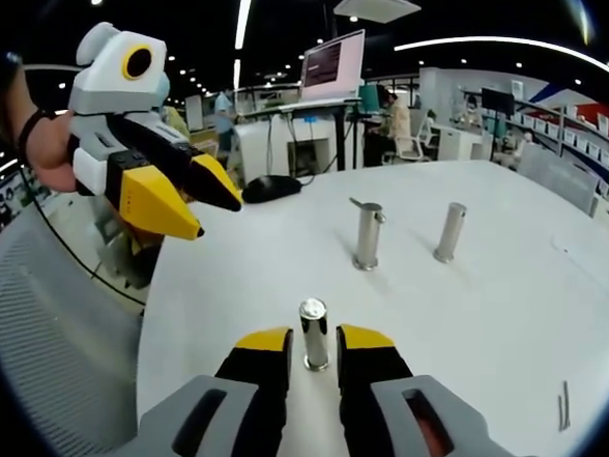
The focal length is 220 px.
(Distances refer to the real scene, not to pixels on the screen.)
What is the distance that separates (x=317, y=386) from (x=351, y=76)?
688 mm

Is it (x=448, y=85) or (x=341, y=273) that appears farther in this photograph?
(x=448, y=85)

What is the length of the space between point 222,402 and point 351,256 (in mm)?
199

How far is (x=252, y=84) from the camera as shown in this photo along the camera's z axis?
4.417m

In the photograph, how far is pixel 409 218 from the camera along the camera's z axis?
0.957ft

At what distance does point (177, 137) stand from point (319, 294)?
175 mm

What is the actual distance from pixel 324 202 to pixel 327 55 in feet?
1.944

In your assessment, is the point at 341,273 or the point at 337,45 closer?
the point at 341,273

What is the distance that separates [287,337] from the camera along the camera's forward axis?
9.6 cm

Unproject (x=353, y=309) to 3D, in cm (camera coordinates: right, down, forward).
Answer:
(4.0, 6.6, 16.8)

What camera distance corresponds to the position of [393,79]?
4.182 meters

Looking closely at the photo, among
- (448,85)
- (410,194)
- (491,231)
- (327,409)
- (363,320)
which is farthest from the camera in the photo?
(448,85)

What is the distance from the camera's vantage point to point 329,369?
124 mm

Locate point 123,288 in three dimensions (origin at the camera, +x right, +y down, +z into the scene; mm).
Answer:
(-728, 239, 633)

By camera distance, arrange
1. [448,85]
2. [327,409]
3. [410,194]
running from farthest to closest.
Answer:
[448,85] > [410,194] > [327,409]

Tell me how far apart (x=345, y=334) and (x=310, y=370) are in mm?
53

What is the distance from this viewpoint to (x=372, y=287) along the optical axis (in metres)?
0.187

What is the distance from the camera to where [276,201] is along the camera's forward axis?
0.369 meters

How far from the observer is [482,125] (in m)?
2.787

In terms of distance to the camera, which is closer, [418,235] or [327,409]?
[327,409]

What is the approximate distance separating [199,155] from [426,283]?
0.219 metres

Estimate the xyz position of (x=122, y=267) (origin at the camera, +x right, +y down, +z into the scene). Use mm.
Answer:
(-691, 147, 610)

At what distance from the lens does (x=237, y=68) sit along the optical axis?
4.071 m
